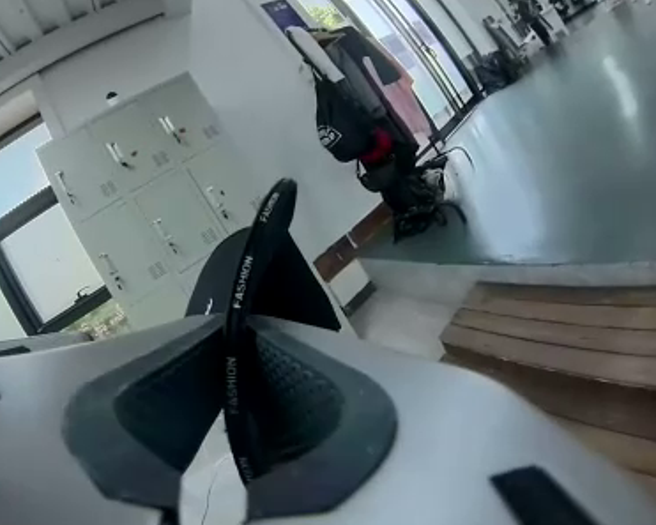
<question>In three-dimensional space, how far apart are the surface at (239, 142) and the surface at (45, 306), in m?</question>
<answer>About 1.91 metres apart.</answer>
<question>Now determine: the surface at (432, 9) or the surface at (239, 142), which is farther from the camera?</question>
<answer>The surface at (432, 9) is further away.</answer>
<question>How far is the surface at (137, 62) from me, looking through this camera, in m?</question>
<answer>It's about 1.17 metres away.</answer>
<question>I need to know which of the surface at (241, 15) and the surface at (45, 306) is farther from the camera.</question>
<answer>The surface at (241, 15) is deeper.</answer>
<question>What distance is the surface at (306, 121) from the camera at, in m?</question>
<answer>1.90 metres.</answer>
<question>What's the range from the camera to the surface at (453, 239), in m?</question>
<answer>Close to 1.56 metres.</answer>
